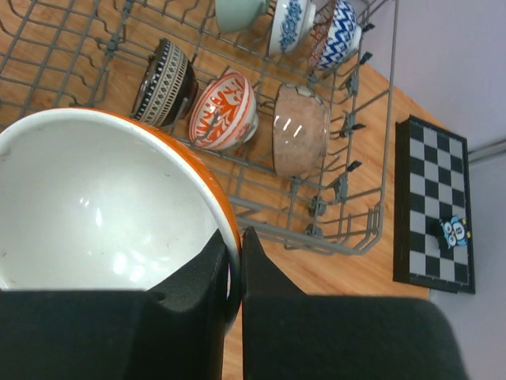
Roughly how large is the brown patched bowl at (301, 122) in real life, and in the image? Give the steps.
Real span ≈ 11.3 cm
Opposite edges: (296, 175), (304, 87)
Span in pixels = √((304 - 296)² + (175 - 87)²) = 88 px
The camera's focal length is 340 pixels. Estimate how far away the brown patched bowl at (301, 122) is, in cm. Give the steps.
Distance from the camera = focal length · real span / span in pixels = 340 · 11.3 / 88 = 43.7 cm
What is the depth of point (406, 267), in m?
0.573
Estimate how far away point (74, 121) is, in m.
0.123
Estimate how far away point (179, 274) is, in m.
0.093
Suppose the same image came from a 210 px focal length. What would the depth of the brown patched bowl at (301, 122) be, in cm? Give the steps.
Distance from the camera = focal length · real span / span in pixels = 210 · 11.3 / 88 = 27.0 cm
